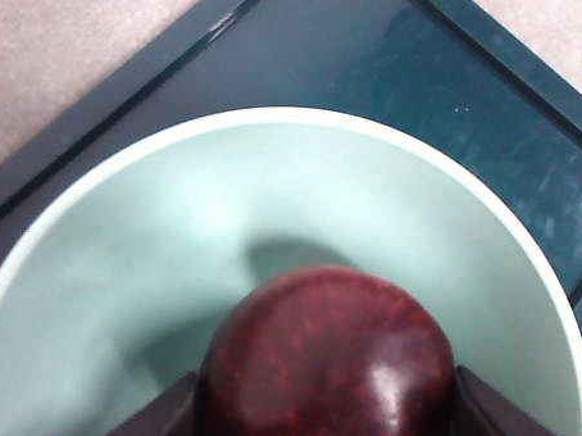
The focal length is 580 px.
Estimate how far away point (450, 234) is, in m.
0.139
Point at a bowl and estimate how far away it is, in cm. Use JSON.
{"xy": [104, 304], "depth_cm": 14.0}
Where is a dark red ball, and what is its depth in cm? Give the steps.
Pixel: (326, 384)
Edges: (199, 399), (447, 411)
Apparent span = sqrt((447 - 199)^2 + (411 - 399)^2) = 248 px
Actual span ≈ 4.8 cm
Depth = focal length * actual span / apparent span = 580 * 4.8 / 248 = 11.2 cm
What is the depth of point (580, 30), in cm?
21.8
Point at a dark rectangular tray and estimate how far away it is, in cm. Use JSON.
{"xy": [351, 27], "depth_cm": 20.0}
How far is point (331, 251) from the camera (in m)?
0.163
